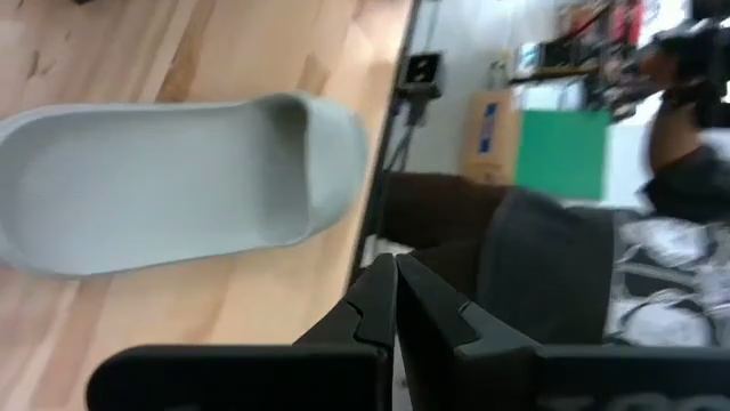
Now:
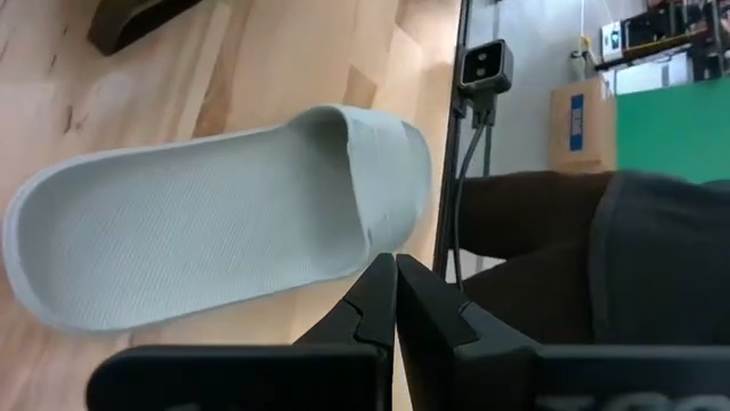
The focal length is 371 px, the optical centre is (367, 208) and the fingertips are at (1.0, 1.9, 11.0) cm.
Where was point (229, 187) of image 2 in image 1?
[192, 154]
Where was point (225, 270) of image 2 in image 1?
[180, 230]
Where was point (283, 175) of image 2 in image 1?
[242, 149]
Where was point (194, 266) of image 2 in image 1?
[151, 224]
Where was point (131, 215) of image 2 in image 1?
[97, 168]
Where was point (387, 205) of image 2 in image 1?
[331, 190]
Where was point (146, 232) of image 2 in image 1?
[110, 186]
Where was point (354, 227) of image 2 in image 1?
[300, 206]
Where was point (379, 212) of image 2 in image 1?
[323, 195]
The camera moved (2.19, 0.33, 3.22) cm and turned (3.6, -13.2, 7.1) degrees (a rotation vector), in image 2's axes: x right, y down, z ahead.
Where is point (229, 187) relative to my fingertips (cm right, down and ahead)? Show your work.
In image 1: (192, 154)
Lens distortion: small
Corrected for the turn = (192, 154) rotated by (-3.6, 13.2, -7.1) degrees = (285, 196)
Parallax in x = 285 - 229 = 56 px
Pixels from centre = 285 - 367 = -82 px
Depth = (focal length · move right - pixels from centre · move ahead) / parallax = (371 · 2.19 - (-82) · 3.22) / 56 = (812.49 - (-264.04)) / 56 = 1076.53 / 56 = 19.2 cm
Right of the camera = (x - centre x) · depth / focal length = (229 - 367) · 19.2 / 371 = -7.1 cm
Down from the camera = (y - centre y) · depth / focal length = (187 - 208) · 19.2 / 371 = -1.1 cm
From the fingertips = (right, down, depth) - fingertips = (-7.1, -1.1, 19.2) - (1.0, 1.9, 11.0) = (-8.1, -3.0, 8.2) cm
Between the fingers? no
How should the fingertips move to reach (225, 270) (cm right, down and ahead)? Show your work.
In image 1: (180, 230)
Lens distortion: small
Corrected for the turn = (180, 230) rotated by (-3.6, 13.2, -7.1) degrees = (282, 267)
Parallax in x = 282 - 225 = 57 px
Pixels from centre = 282 - 367 = -85 px
Depth = (focal length · move right - pixels from centre · move ahead) / parallax = (371 · 2.19 - (-85) · 3.22) / 57 = (812.49 - (-273.7)) / 57 = 1086.19 / 57 = 19.1 cm
Right of the camera = (x - centre x) · depth / focal length = (225 - 367) · 19.1 / 371 = -7.3 cm
Down from the camera = (y - centre y) · depth / focal length = (270 - 208) · 19.1 / 371 = 3.2 cm
From the fingertips = (right, down, depth) - fingertips = (-7.3, 3.2, 19.1) - (1.0, 1.9, 11.0) = (-8.3, 1.3, 8.1) cm
Between the fingers? no
